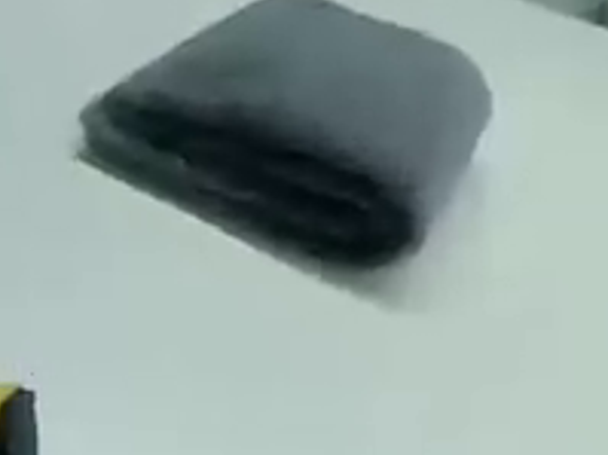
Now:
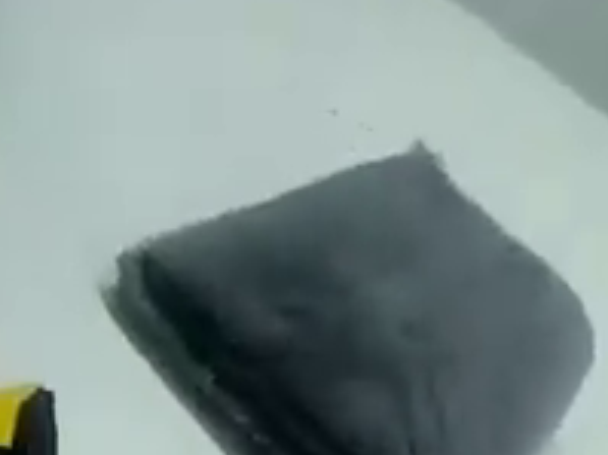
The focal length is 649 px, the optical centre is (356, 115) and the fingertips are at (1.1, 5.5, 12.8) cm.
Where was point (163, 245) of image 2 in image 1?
[115, 89]
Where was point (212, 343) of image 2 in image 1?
[176, 131]
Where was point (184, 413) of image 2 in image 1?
[170, 209]
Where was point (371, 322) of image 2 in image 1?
[294, 81]
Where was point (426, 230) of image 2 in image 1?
[319, 28]
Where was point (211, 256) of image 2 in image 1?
[155, 77]
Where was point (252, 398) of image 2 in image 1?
[221, 163]
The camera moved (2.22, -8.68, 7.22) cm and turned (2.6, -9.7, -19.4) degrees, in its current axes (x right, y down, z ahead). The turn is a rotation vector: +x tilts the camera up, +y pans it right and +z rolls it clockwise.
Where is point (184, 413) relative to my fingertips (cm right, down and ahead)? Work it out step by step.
Match in image 1: (170, 209)
Lens distortion: too large to triangulate
Depth ≈ 24.3 cm
Right of the camera ≈ -7.1 cm
Down from the camera ≈ 12.4 cm
Offset = (right, down, depth) - fingertips = (-7.1, 12.4, 24.3) - (1.1, 5.5, 12.8) = (-8.2, 6.9, 11.5) cm
Is that point where the fingertips would close? no
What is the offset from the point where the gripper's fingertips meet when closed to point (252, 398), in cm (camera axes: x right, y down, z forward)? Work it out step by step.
Match in image 1: (221, 163)
Lens distortion: too large to triangulate
Depth ≈ 22.8 cm
Right of the camera ≈ -4.0 cm
Down from the camera ≈ 10.8 cm
Offset = (right, down, depth) - fingertips = (-4.0, 10.8, 22.8) - (1.1, 5.5, 12.8) = (-5.1, 5.3, 10.0) cm
Is that point where the fingertips would close? no
